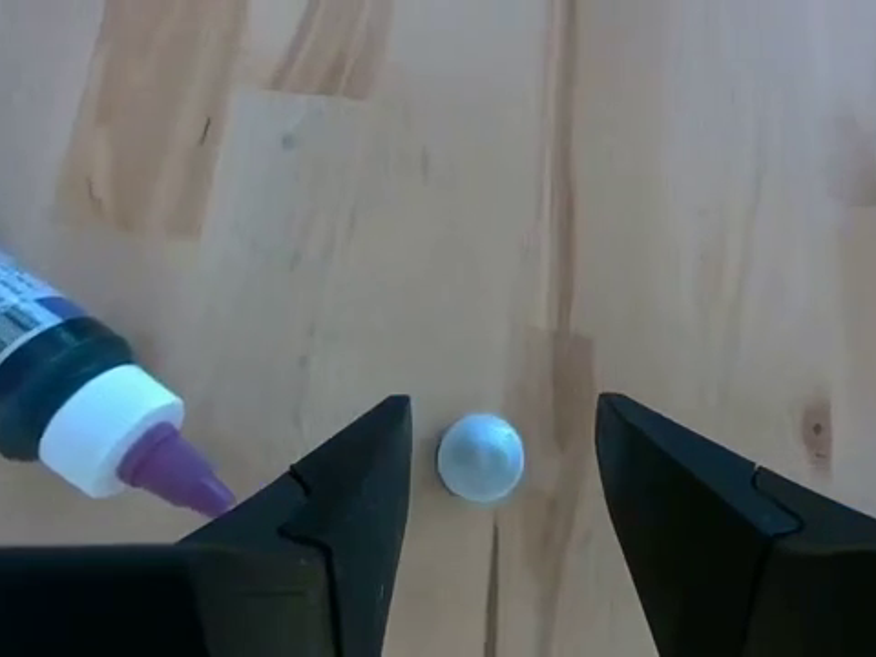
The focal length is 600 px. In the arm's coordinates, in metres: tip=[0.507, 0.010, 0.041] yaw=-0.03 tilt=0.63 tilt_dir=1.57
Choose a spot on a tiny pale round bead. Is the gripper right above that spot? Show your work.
Tiny pale round bead: at (479, 455)
Where the gripper would land: (506, 443)
Error right in the picture ≈ -0.007 m
Error up in the picture ≈ -0.002 m
Picture right, in the arm's axes = (cos(yaw), sin(yaw)) = (cos(-0.03), sin(-0.03)) = (1.000, -0.030)
Picture up, in the arm's axes = (-sin(yaw), cos(yaw)) = (0.030, 1.000)
Move = error right × picture right + error up × picture up = -0.007 × (1.000, -0.030) + (-0.002) × (0.030, 1.000) = (-0.007, -0.002) m
Target = tip + move = (0.507, 0.010) + (-0.007, -0.002) = (0.500, 0.008) m
Length of the move = √((-0.007)² + (-0.002)²) = 0.007 m
Lined up (within 0.02 m)? 0.007 < 0.02, so yes
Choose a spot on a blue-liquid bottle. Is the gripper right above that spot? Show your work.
Blue-liquid bottle: at (6, 365)
Where the gripper would land: (506, 443)
Error right in the picture ≈ -0.104 m
Error up in the picture ≈ 0.013 m
Picture right, in the arm's axes = (cos(yaw), sin(yaw)) = (cos(-0.03), sin(-0.03)) = (1.000, -0.030)
Picture up, in the arm's axes = (-sin(yaw), cos(yaw)) = (0.030, 1.000)
Move = error right × picture right + error up × picture up = -0.104 × (1.000, -0.030) + 0.013 × (0.030, 1.000) = (-0.104, 0.016) m
Target = tip + move = (0.507, 0.010) + (-0.104, 0.016) = (0.403, 0.026) m
Length of the move = √((-0.104)² + 0.016²) = 0.105 m
Lined up (within 0.02 m)? 0.105 ≥ 0.02, so no
